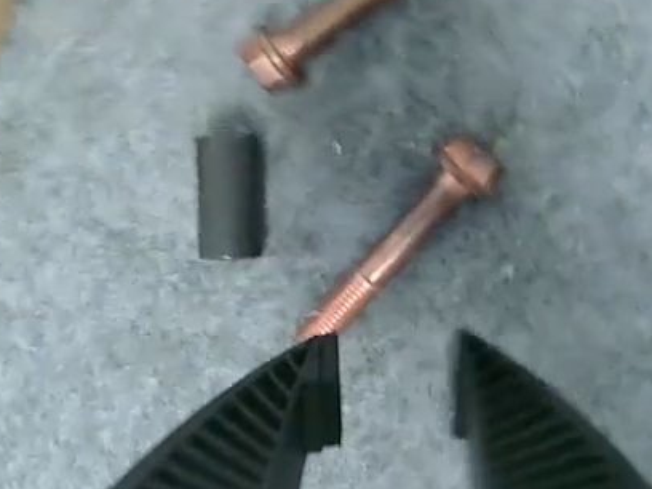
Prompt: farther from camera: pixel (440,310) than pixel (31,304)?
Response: no

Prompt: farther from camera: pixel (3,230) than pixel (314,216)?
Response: yes

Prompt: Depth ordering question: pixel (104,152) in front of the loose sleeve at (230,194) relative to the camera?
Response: no

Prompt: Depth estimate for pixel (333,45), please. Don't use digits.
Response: twenty centimetres

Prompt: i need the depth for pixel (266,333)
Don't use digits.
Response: twenty-one centimetres

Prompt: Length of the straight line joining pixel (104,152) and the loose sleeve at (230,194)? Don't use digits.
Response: six centimetres

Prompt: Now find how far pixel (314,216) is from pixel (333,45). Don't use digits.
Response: five centimetres

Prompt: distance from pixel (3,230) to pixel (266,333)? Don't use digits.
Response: nine centimetres

